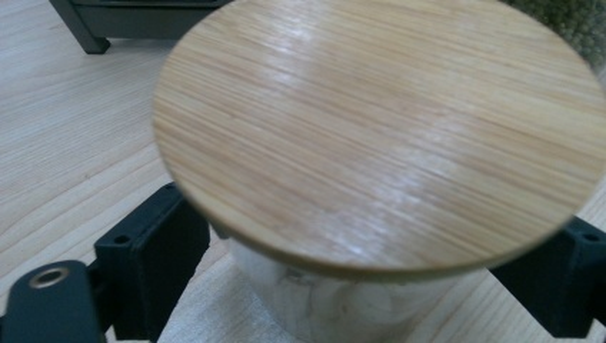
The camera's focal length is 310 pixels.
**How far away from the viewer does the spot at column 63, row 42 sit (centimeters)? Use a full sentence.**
The spot at column 63, row 42 lies at roughly 20.6 cm from the camera.

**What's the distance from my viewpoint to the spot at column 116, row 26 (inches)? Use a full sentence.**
The camera is separated from the spot at column 116, row 26 by 7.3 in.

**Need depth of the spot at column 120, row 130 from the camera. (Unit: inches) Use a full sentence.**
Measured from the camera, the spot at column 120, row 130 is 5.9 in away.

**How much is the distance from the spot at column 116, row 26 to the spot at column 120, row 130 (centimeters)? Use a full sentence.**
In the real scene, the spot at column 116, row 26 and the spot at column 120, row 130 are separated by 7.9 cm, point to point.

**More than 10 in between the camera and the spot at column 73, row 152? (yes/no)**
no

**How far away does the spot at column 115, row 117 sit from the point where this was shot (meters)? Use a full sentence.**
The spot at column 115, row 117 is at a depth of 0.157 m.

